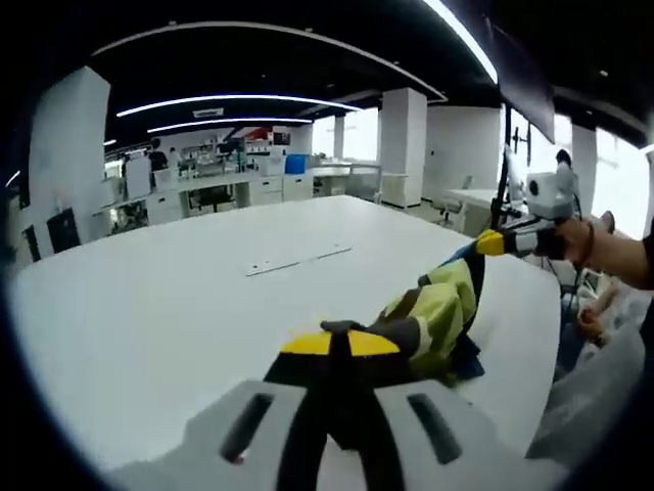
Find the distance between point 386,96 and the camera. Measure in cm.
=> The depth is 392.8 cm.
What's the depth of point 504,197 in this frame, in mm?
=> About 752 mm.
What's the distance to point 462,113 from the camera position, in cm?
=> I'd estimate 372.4 cm.
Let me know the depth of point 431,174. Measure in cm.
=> Roughly 476.8 cm.
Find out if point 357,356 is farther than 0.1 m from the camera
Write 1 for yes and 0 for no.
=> 0
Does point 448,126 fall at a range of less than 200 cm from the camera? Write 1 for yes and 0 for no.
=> 0
